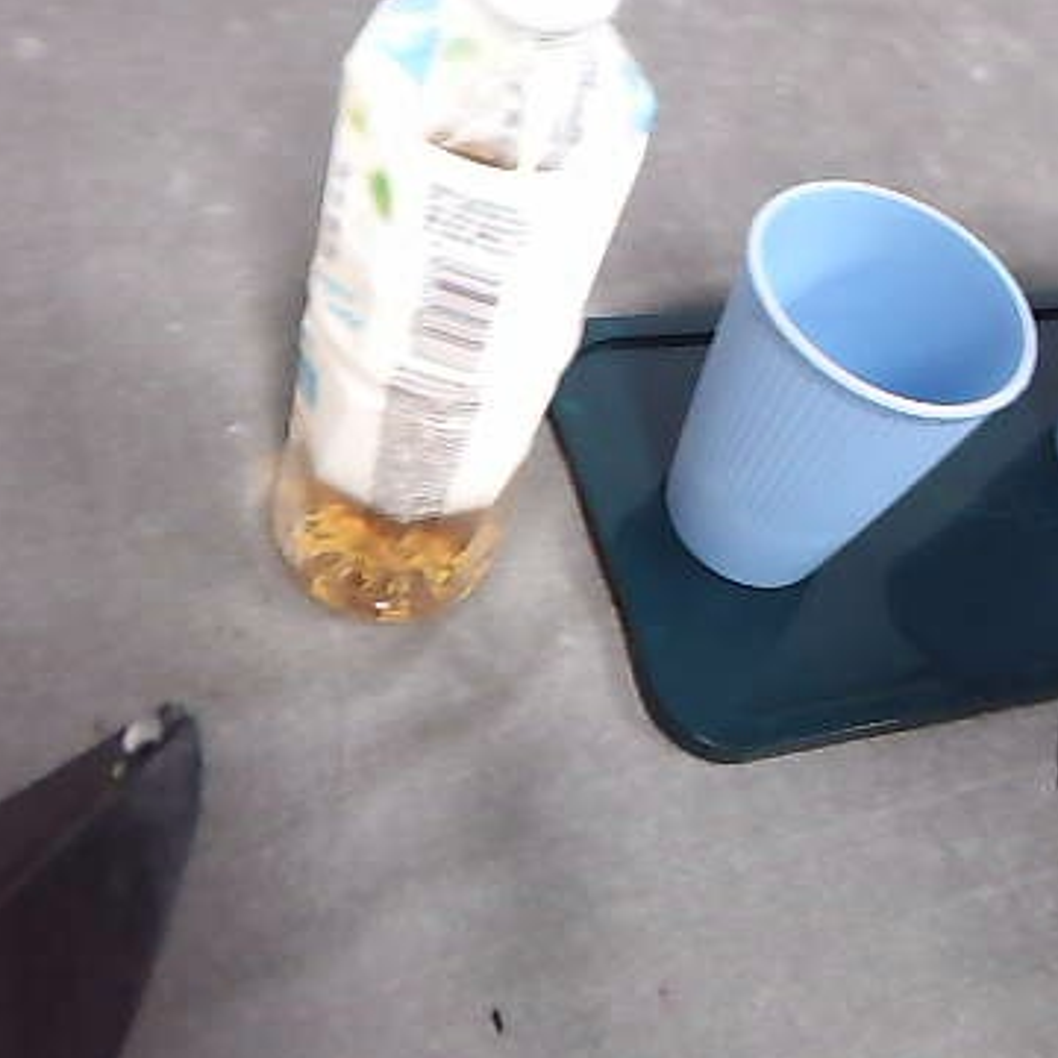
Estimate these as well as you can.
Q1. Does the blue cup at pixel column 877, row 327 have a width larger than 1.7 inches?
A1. yes

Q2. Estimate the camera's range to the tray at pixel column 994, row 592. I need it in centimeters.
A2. 44.1 centimeters or so.

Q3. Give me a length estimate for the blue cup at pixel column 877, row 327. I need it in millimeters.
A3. My estimate is 117 millimeters.

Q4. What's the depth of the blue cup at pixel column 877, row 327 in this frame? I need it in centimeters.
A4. About 40.4 centimeters.

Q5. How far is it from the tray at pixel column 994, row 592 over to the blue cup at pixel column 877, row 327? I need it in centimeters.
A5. Best guess: 10.3 centimeters.

